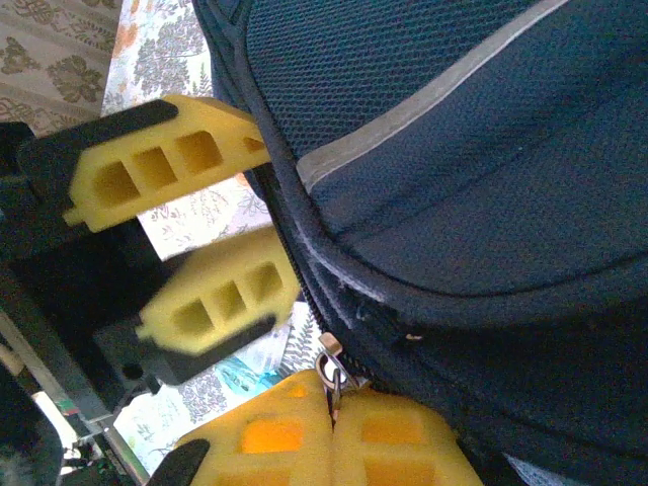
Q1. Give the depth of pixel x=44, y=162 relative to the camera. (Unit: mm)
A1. From the viewpoint of this photo, pixel x=44, y=162 is 96mm away.

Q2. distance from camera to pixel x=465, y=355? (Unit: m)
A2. The depth of pixel x=465, y=355 is 0.070m.

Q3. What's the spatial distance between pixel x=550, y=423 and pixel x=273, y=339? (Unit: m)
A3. As the crow flies, pixel x=550, y=423 to pixel x=273, y=339 is 0.245m.

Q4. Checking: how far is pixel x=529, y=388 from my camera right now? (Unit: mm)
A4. Looking through the camera, pixel x=529, y=388 is about 63mm away.

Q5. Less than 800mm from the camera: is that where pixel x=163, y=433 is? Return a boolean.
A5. true

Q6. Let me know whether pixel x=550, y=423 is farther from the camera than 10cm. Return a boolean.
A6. false

